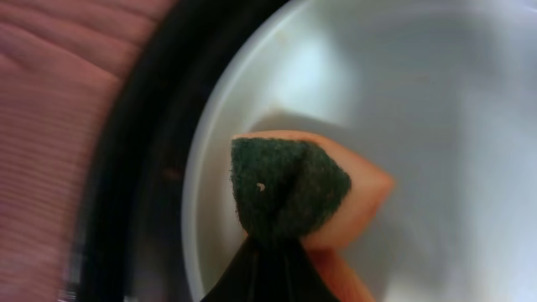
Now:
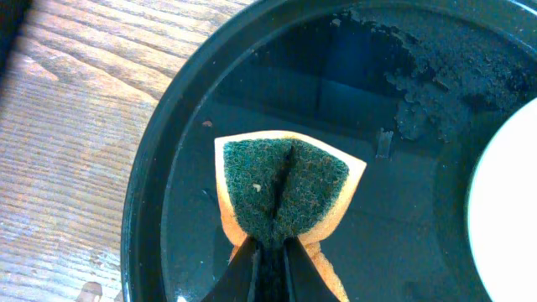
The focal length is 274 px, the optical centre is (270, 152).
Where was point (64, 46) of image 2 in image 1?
[24, 23]
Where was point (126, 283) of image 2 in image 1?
out of view
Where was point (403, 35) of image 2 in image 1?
out of view
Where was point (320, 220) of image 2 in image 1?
moved
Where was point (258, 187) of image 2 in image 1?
moved
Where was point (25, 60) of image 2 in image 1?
out of view
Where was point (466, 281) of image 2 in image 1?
out of view
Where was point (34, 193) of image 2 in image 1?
out of view
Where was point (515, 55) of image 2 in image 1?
out of view
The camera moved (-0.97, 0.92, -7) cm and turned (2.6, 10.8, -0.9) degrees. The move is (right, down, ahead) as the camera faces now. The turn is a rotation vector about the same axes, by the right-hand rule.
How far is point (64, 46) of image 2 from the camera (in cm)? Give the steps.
Same point in image 1: (24, 23)
Lens distortion: small
Without the rotation = (24, 23) rotated by (-2.6, -10.8, 0.9) degrees = (-79, 6)
Disparity in x = -79 - 64 = -143 px
Pixels from centre = -79 - 270 = -349 px
Depth = (focal length * move right - pixels from centre * move ahead) / disparity = (274 * (-0.97) - (-349) * (-7)) / (-143) = (-265.78 - 2443) / (-143) = -2708.78 / (-143) = 18.9 cm
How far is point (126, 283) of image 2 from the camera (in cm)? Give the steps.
Same point in image 1: out of view, so can't triangulate
Depth by eye: about 15.6 cm
